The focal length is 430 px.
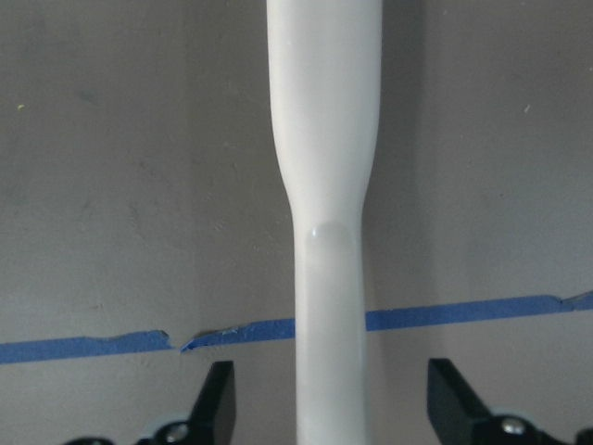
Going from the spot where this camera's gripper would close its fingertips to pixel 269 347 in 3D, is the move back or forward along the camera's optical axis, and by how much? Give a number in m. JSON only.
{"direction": "forward", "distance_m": 0.047}

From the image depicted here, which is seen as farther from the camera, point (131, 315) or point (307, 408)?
point (131, 315)

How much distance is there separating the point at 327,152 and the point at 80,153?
0.385 feet

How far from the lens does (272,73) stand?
146 millimetres

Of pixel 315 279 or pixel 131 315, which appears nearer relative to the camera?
pixel 315 279

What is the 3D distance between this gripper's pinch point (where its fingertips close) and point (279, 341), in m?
0.05

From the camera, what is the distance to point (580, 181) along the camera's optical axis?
0.21 metres

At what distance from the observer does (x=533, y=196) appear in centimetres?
20.5

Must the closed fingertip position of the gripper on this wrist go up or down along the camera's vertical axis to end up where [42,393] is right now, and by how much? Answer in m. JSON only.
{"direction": "down", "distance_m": 0.023}

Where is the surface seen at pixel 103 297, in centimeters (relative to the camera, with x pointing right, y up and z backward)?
(-9.0, -3.4, -20.0)

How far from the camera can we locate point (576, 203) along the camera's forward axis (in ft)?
0.68

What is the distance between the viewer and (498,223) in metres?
0.21

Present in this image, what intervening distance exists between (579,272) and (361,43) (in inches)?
6.26

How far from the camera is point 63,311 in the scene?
0.20m

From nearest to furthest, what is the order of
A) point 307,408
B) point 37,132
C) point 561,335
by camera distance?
point 307,408 < point 37,132 < point 561,335

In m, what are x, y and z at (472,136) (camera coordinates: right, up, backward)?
(0.081, 0.041, -0.200)

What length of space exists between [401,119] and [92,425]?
207 millimetres

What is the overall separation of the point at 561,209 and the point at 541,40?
79 millimetres

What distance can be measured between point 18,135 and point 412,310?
0.20 m

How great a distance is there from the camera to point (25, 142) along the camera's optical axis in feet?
0.62

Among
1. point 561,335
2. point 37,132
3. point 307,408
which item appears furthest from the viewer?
point 561,335

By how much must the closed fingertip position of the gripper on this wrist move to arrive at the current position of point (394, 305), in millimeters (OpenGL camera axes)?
(34, 18, -47)

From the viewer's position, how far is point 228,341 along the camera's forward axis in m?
0.21

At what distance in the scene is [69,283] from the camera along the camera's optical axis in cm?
19.8

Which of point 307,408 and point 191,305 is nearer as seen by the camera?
point 307,408

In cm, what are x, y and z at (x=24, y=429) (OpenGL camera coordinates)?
(-13.1, -9.9, -20.5)
